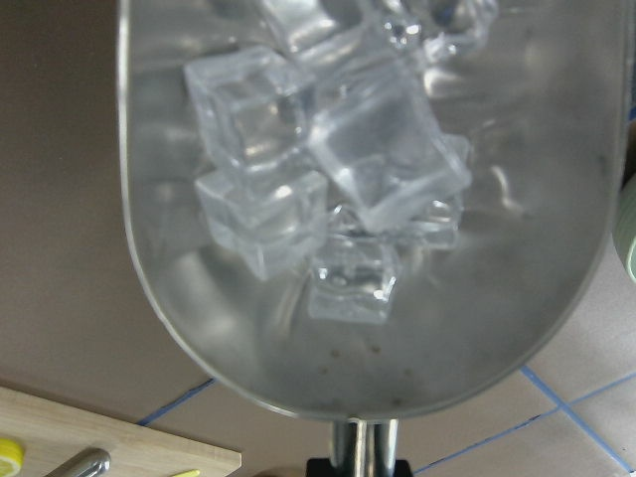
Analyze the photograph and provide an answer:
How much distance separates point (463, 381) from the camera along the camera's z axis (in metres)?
0.134

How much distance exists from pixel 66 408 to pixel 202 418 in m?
0.133

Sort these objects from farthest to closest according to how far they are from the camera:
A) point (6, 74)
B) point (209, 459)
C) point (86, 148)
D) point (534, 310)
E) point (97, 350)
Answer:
point (209, 459)
point (97, 350)
point (86, 148)
point (6, 74)
point (534, 310)

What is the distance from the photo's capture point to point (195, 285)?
0.166 m

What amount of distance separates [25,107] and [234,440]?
1.397ft

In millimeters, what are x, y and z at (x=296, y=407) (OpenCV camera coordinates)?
(-6, 46, 123)

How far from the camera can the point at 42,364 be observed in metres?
0.398

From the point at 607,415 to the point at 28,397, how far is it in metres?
0.726

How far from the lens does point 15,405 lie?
412mm

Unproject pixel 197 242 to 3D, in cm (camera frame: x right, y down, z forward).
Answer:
(-4.8, 0.2, 18.2)

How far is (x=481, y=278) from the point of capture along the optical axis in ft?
0.576

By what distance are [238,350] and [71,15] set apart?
0.194 meters

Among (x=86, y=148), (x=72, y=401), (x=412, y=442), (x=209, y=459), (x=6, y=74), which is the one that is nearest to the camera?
(x=6, y=74)

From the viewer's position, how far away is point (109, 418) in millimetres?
464

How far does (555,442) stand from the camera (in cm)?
68.9

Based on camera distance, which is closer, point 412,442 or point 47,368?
point 47,368

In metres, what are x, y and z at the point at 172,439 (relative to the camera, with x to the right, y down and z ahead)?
(-0.161, 0.222, 0.503)

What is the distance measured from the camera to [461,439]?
2.070 feet

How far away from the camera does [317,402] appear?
124 mm

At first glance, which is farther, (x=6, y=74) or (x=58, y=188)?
(x=58, y=188)

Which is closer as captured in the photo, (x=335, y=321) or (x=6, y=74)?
(x=335, y=321)

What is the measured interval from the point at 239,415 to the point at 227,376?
15.89 inches

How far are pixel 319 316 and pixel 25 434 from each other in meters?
0.433
